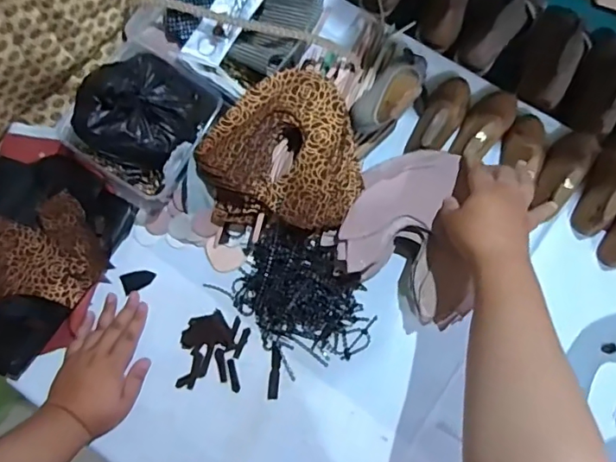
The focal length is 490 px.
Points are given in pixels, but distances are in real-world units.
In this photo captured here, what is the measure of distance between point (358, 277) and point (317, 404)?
16.3 centimetres

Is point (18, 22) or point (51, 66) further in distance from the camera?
point (51, 66)

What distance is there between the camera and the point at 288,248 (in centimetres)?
60.9

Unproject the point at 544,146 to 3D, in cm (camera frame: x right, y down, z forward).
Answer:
(30.8, -11.0, 69.4)

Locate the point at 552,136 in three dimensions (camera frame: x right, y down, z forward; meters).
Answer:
(0.321, -0.125, 0.703)

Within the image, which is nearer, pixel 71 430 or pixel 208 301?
pixel 71 430

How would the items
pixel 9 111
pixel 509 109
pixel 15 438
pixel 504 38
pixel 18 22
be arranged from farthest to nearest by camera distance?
pixel 504 38
pixel 509 109
pixel 9 111
pixel 18 22
pixel 15 438

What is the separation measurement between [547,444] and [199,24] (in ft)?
1.965

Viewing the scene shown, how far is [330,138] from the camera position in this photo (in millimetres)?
593

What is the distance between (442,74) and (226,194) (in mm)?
347

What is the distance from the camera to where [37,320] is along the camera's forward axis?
0.556m

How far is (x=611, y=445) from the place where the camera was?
2.009 feet

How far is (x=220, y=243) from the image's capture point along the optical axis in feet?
2.062

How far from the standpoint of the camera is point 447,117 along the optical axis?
2.204ft

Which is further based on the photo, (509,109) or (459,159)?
(509,109)

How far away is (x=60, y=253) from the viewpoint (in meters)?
0.580

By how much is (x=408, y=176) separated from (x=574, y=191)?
0.233 m

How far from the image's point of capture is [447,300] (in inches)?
23.31

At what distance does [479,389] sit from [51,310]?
1.549 ft

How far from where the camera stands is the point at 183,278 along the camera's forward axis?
618 mm

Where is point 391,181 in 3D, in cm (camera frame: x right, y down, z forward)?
(9.7, -5.8, 60.7)

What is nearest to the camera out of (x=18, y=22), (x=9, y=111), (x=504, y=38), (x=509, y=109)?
(x=18, y=22)

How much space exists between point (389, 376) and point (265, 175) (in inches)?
11.30
